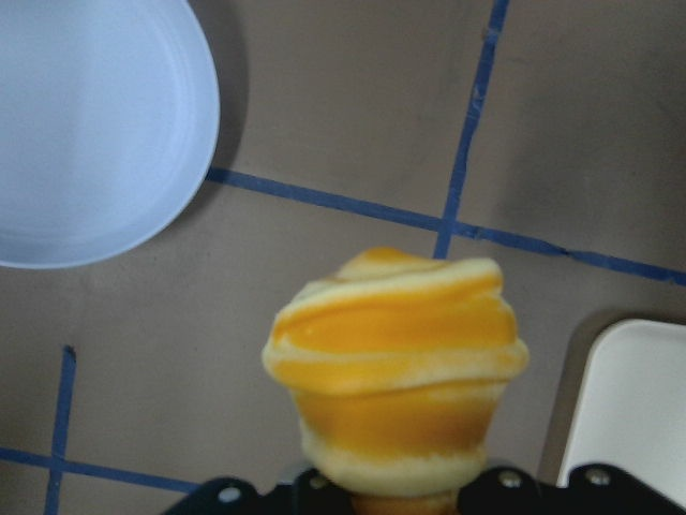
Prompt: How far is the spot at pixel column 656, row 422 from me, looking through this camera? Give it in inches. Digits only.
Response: 15.4

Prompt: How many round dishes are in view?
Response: Just one

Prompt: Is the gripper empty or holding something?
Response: The gripper is holding something.

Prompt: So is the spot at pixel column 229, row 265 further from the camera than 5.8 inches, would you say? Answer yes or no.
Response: yes

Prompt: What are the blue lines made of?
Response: Adhesive tape

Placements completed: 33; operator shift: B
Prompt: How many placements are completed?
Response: 33 placements are completed.

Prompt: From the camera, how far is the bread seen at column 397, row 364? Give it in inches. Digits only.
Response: 4.4

